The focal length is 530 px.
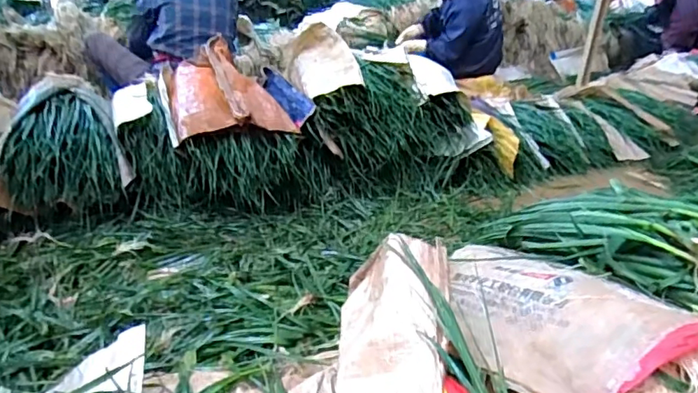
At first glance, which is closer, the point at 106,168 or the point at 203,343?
the point at 203,343

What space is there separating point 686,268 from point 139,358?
708 mm

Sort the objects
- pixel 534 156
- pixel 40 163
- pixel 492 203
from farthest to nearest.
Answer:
pixel 534 156
pixel 492 203
pixel 40 163

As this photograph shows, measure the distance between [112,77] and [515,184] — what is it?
1.831 metres

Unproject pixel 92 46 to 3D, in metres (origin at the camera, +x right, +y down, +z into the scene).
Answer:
(-1.179, -0.690, 2.435)

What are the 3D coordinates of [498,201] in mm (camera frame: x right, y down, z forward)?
(578, 20, 2048)

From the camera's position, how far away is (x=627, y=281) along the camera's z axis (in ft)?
2.325

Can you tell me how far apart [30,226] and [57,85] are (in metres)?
0.499

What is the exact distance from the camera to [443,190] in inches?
76.46

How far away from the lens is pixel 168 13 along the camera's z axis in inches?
87.31

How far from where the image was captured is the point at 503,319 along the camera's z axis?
690 mm

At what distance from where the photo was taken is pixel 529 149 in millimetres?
2355

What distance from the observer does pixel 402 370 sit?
71.0cm

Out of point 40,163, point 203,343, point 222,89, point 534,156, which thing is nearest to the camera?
point 203,343

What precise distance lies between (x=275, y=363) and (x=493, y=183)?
1.417 metres

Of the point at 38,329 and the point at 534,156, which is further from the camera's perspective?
the point at 534,156

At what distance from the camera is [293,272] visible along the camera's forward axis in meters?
1.190

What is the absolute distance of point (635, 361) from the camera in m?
0.518

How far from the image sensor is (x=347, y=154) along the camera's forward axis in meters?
1.786

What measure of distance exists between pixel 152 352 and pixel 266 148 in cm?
78.0

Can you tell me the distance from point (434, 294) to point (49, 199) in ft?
4.011

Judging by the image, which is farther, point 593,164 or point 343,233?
point 593,164

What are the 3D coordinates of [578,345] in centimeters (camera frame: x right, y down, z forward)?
(24.9, 16.1, 57.4)
